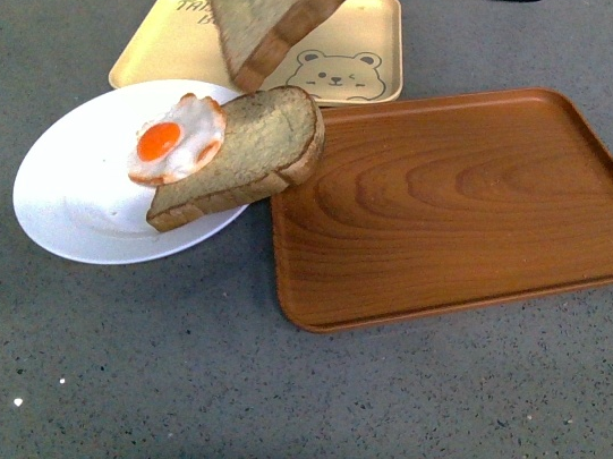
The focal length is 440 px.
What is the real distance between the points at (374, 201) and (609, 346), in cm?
20.2
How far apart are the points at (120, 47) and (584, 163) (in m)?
0.52
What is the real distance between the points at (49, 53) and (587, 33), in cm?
66.3
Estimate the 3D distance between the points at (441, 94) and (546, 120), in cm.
11.4
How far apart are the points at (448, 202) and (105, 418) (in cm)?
30.0
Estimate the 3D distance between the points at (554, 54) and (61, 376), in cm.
57.0
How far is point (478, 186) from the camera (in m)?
0.39
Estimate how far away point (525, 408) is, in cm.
28.3
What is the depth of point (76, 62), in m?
0.51
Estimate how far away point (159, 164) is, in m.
0.36
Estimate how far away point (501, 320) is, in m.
0.32
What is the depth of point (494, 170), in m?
0.41
